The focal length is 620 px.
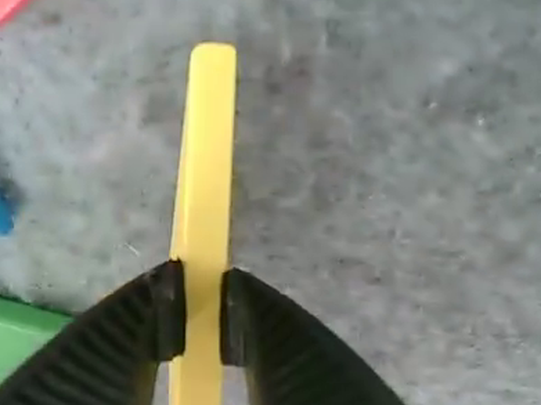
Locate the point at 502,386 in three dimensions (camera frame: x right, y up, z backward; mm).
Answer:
(69, -55, -191)

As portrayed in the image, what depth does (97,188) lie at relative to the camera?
0.161 meters

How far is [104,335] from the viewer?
10.3 centimetres

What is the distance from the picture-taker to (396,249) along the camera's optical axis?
0.165 meters

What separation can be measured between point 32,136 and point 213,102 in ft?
0.174

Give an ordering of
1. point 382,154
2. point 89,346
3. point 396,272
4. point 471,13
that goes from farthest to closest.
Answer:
point 396,272, point 382,154, point 471,13, point 89,346

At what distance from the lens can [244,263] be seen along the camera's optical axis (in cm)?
17.1

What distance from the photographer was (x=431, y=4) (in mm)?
128

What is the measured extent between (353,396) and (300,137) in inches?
2.75

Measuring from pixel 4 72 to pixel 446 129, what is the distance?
0.104 meters

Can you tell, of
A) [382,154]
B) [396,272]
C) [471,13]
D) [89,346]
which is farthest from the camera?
[396,272]

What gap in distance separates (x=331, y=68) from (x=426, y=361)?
9.7cm

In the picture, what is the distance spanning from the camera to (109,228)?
0.552 feet

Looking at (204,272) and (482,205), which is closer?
(204,272)

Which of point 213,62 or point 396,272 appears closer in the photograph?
point 213,62

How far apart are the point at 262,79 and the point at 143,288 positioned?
5.4cm

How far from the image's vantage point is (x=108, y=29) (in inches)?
5.37

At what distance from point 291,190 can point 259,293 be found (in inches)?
1.67

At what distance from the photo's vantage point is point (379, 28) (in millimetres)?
131

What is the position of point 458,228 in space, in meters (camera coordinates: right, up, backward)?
(0.047, -0.007, -0.159)

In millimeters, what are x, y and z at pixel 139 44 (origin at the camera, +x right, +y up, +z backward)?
(-29, 35, -138)

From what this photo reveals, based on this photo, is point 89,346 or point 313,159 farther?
point 313,159

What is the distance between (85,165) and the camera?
15.7 centimetres
